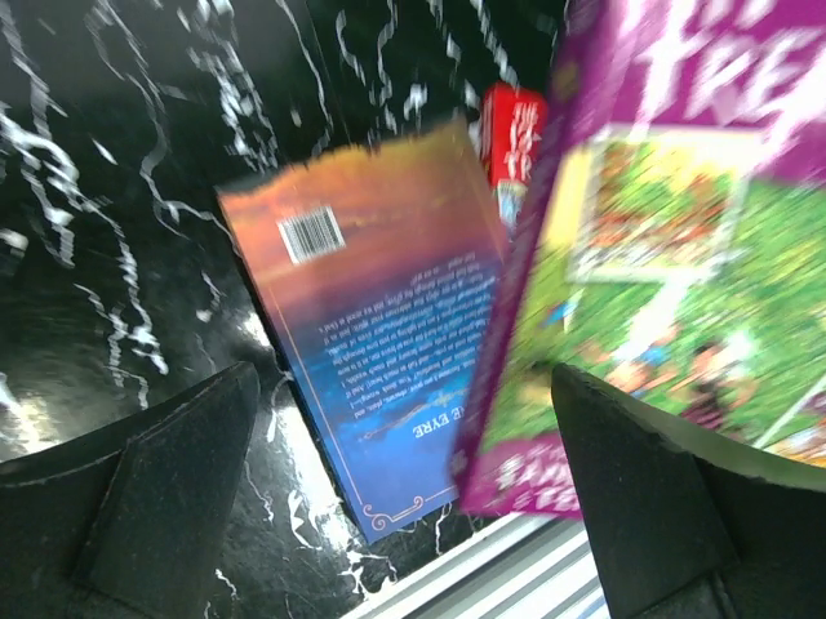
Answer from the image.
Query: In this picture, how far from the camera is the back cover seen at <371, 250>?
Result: 279mm
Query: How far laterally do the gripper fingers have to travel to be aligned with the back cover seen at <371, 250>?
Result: 23mm left
